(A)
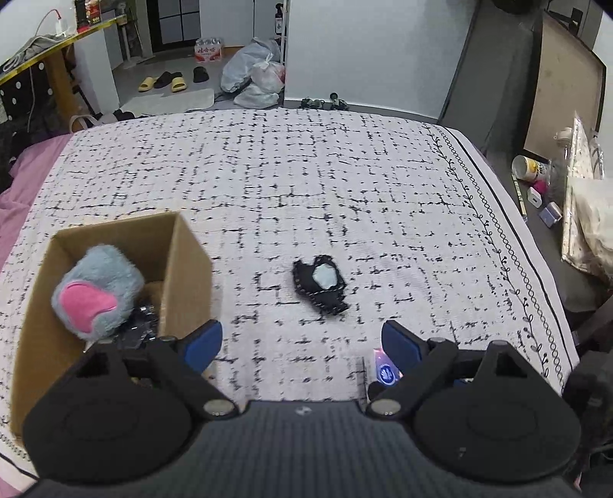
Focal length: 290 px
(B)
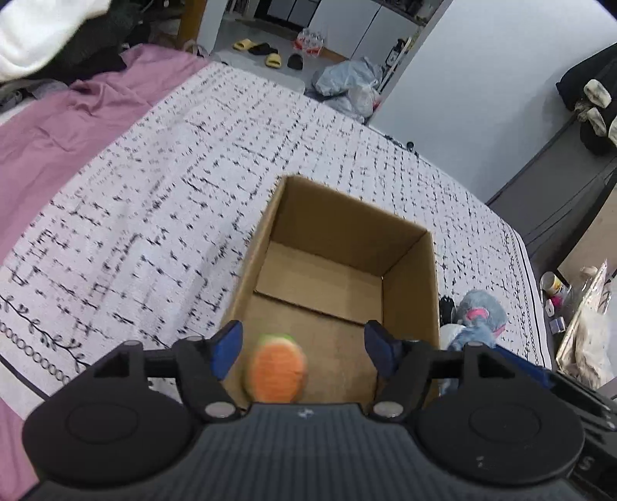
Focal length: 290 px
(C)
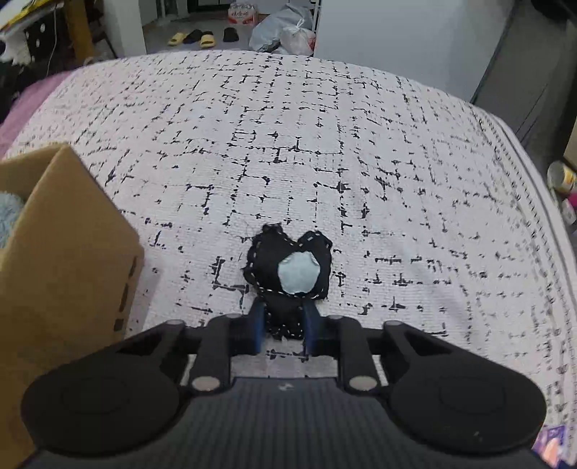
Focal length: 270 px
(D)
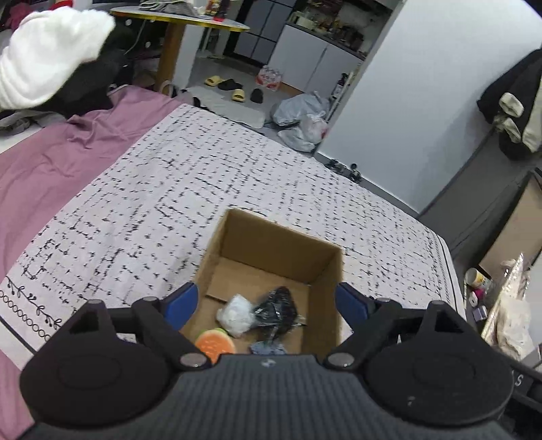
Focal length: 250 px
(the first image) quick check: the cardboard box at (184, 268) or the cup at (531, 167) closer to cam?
the cardboard box
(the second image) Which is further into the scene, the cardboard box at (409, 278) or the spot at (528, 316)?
the spot at (528, 316)
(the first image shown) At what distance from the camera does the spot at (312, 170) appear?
40.5 centimeters
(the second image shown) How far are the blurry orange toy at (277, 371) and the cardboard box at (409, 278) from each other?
15.5 centimeters
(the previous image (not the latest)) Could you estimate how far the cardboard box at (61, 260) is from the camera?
8.0 centimeters
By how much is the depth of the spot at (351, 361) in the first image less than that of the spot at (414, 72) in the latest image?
79.6 centimeters
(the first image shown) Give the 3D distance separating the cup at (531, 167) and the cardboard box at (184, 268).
73.3 centimeters
